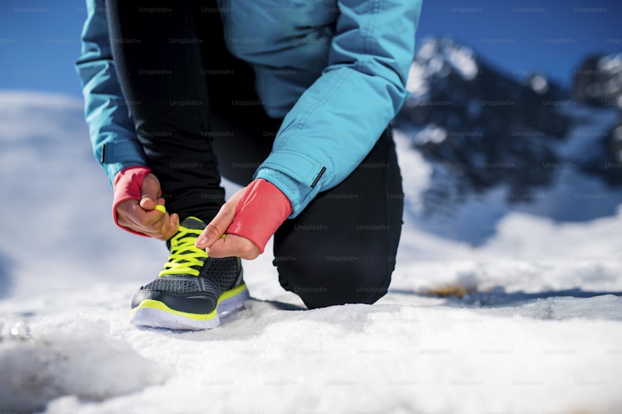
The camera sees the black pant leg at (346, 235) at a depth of 75.9 cm.
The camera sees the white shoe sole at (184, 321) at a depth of 63.2 cm.
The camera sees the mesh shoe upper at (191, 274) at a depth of 68.0 cm.
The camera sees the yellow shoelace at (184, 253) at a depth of 70.5 cm.
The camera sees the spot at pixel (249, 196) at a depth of 62.5 cm.
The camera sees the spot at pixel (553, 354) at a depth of 48.6 cm.
